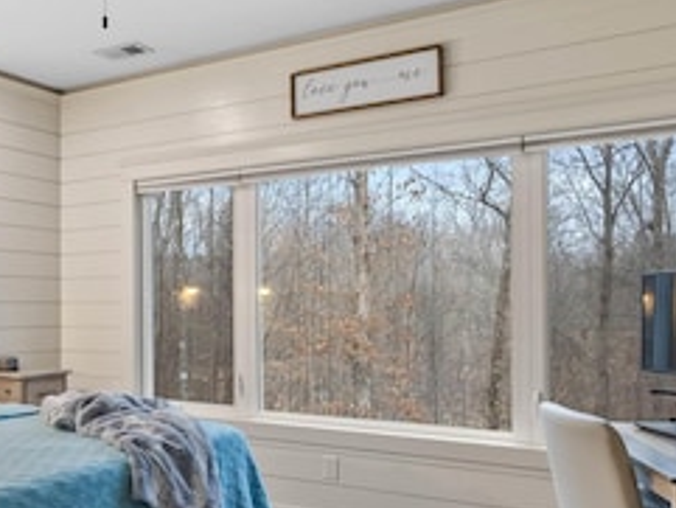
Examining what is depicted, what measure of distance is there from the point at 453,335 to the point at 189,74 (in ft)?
7.16

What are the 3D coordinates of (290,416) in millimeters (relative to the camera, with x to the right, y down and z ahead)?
(-295, 942, 4535)

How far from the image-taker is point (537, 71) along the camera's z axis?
4018 mm

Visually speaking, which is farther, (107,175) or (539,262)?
(107,175)

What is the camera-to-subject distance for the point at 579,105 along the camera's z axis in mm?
3913

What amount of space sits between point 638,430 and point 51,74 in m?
3.74

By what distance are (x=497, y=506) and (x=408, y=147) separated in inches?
70.7

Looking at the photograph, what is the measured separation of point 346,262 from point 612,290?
130cm

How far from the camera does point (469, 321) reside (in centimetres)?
420

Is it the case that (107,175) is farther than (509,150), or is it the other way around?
(107,175)

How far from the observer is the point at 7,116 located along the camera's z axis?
471 centimetres

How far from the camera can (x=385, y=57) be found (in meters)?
4.29

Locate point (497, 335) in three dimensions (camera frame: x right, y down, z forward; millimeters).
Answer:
(731, 412, 4132)

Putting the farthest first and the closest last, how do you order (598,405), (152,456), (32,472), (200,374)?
(200,374) → (598,405) → (152,456) → (32,472)

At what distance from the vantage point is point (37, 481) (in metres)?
2.15

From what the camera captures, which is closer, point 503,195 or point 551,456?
point 551,456

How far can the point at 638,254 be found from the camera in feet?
12.9

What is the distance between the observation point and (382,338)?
4.39 m

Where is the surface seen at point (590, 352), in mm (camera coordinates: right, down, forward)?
(1095, 466, 3968)

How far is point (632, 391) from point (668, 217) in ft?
2.56

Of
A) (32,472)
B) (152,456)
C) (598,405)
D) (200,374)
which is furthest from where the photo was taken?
(200,374)

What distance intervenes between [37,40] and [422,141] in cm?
214

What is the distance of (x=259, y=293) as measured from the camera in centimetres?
467
